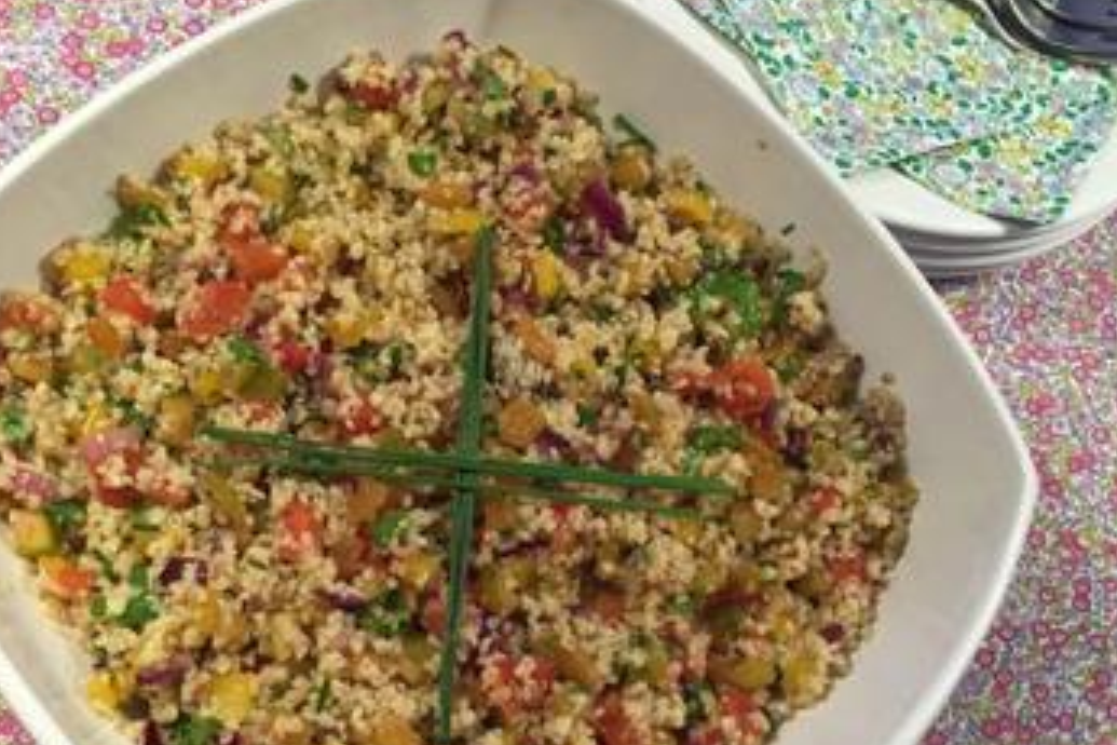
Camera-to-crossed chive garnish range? 48.7 centimeters.
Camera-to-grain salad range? 48.9 centimeters.
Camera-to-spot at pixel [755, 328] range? 53.4 centimeters.
